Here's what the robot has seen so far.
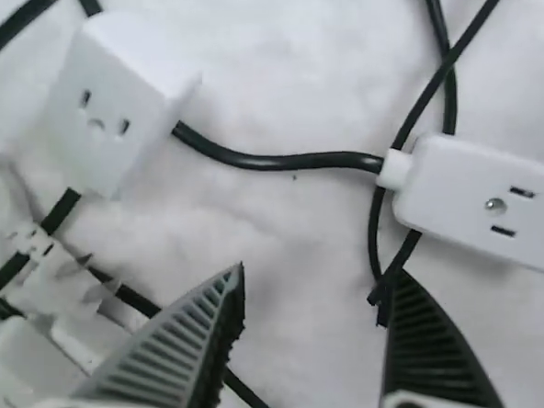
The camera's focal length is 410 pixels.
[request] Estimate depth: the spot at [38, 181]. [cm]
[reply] In this image, the depth of the spot at [38, 181] is roughly 14.5 cm.
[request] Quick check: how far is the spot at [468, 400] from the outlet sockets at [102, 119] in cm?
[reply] The direct distance between the spot at [468, 400] and the outlet sockets at [102, 119] works out to 10.7 cm.
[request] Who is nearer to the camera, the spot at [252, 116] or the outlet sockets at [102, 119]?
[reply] Between the spot at [252, 116] and the outlet sockets at [102, 119], the one more in the foreground is the outlet sockets at [102, 119].
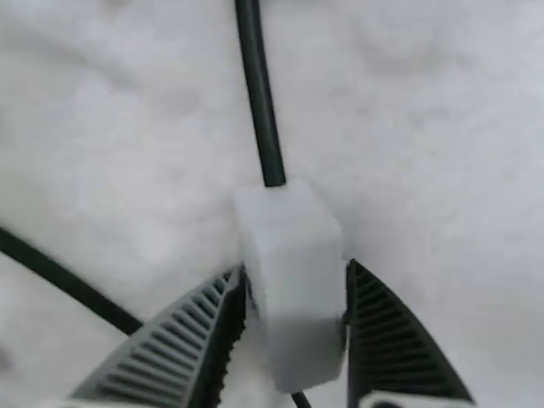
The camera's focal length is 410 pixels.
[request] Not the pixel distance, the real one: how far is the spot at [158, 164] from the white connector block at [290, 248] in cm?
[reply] The 3D distance between the spot at [158, 164] and the white connector block at [290, 248] comes to 4.1 cm.
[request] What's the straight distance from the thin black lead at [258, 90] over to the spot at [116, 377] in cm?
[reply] The actual distance between the thin black lead at [258, 90] and the spot at [116, 377] is close to 6.9 cm.
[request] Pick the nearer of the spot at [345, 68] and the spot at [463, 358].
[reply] Out of the spot at [345, 68] and the spot at [463, 358], closest to the camera is the spot at [345, 68].
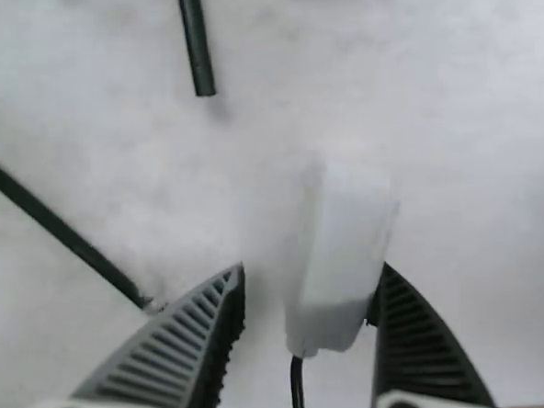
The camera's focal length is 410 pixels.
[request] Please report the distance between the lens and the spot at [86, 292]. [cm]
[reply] The picture puts the spot at [86, 292] at a depth of 14.6 cm.
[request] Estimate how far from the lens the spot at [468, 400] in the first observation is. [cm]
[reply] The estimated depth of the spot at [468, 400] in the first observation from the camera is 7.9 cm.
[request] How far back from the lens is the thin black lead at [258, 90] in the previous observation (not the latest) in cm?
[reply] From where the picture was taken, the thin black lead at [258, 90] in the previous observation (not the latest) is about 9.7 cm away.
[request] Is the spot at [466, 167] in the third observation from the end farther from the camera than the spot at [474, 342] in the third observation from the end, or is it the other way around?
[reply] In terms of distance to the camera, between the spot at [466, 167] in the third observation from the end and the spot at [474, 342] in the third observation from the end the larger belongs to the spot at [474, 342] in the third observation from the end.
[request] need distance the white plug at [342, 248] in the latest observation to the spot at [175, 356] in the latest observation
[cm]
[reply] The 3D distance between the white plug at [342, 248] in the latest observation and the spot at [175, 356] in the latest observation comes to 4.8 cm.
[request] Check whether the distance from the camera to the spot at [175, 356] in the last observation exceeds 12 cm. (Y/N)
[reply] N
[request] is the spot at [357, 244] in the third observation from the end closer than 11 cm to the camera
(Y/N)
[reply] N
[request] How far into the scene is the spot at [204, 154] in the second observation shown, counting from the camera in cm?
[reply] The spot at [204, 154] in the second observation shown appears at a camera distance of 10.6 cm.
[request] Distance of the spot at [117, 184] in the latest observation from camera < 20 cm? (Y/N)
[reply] Y
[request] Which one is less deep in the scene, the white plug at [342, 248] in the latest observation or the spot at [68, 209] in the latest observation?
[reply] The nearer to the camera, of the white plug at [342, 248] in the latest observation and the spot at [68, 209] in the latest observation, is the white plug at [342, 248] in the latest observation.
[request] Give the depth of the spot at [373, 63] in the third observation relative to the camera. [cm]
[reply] Measured from the camera, the spot at [373, 63] in the third observation is 11.3 cm away.
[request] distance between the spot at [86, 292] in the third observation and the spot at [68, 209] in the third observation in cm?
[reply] Taking depth into account, the spot at [86, 292] in the third observation and the spot at [68, 209] in the third observation are 3.3 cm apart.
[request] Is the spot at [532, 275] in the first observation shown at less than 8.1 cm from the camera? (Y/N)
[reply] N
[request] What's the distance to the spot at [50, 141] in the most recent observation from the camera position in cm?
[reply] In camera coordinates, the spot at [50, 141] in the most recent observation has a depth of 12.2 cm.
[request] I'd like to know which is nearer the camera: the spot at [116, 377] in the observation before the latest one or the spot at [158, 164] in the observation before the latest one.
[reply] Comparing the spot at [116, 377] in the observation before the latest one with the spot at [158, 164] in the observation before the latest one, the nearer to the camera is the spot at [116, 377] in the observation before the latest one.
